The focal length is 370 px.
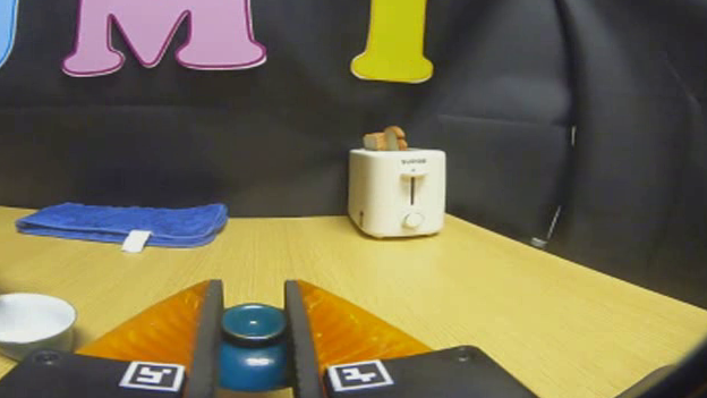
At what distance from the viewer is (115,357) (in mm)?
74

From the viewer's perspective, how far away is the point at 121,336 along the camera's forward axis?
86mm

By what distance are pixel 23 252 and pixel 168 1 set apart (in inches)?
21.08

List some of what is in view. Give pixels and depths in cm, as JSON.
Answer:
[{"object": "blue teacup lid", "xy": [253, 335], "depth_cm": 11.8}]

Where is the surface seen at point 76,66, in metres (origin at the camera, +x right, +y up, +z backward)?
(-0.486, 0.264, -0.459)

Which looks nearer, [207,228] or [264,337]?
[264,337]

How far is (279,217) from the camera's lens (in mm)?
721

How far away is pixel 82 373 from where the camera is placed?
2.23 inches

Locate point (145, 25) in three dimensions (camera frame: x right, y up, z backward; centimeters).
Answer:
(-34.6, 34.1, -47.6)

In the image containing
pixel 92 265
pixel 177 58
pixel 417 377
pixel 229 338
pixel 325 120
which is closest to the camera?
pixel 417 377

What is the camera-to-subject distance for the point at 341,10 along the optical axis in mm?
569

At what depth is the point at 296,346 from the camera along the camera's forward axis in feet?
0.326

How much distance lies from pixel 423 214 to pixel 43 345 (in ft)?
1.674

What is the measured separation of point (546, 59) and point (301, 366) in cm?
82.2

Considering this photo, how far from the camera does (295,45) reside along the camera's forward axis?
573 millimetres

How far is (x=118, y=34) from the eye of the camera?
1.531 feet

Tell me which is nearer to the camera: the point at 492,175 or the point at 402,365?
the point at 402,365

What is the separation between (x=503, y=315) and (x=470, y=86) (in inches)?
20.30
